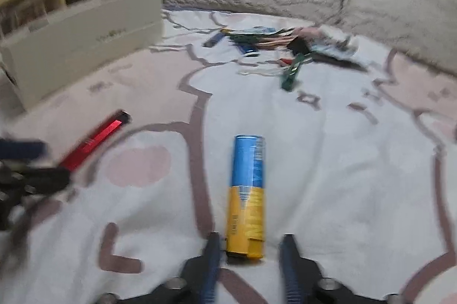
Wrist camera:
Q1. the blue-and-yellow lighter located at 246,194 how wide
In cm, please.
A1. Somewhere near 1.9 centimeters.

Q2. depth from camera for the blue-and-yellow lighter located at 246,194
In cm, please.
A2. I'd say 12.1 centimeters.

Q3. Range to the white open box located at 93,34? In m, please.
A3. Estimated at 0.239 meters.

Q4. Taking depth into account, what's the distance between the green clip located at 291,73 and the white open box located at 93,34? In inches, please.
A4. The distance is about 12.2 inches.

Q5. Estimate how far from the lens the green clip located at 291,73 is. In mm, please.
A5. I'd say 219 millimeters.

